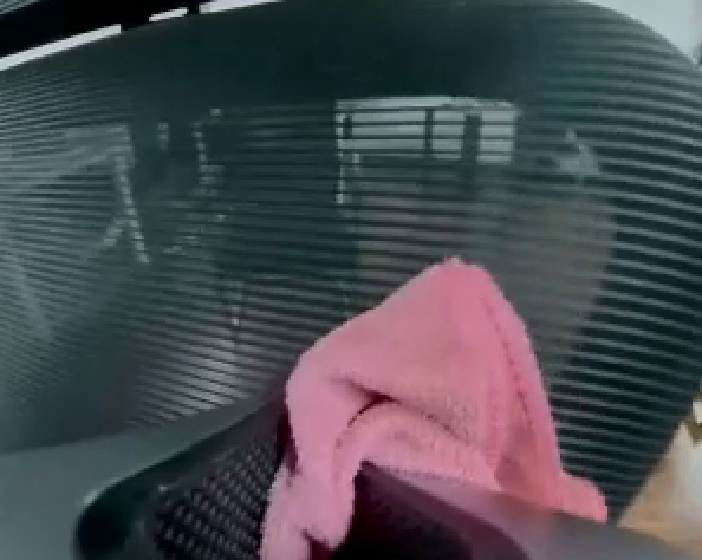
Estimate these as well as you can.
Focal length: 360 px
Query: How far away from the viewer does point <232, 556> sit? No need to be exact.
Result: 7 cm
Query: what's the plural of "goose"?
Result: geese
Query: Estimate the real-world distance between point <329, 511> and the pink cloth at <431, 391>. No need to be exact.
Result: 4 cm
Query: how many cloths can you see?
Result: just one
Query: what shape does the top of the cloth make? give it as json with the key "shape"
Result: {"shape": "rounded peak"}
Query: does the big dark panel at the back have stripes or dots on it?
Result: thin stripes
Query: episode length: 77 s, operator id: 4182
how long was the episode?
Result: the episode was 77 s long.
